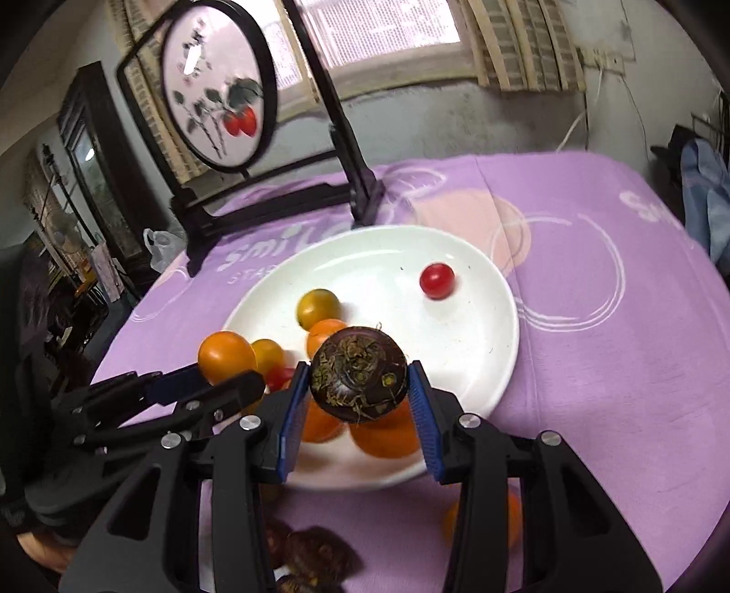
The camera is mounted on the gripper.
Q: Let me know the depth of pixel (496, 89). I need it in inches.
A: It's about 24.3 inches away.
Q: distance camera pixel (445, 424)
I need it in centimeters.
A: About 7.7 centimeters from the camera.
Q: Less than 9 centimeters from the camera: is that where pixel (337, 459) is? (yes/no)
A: no
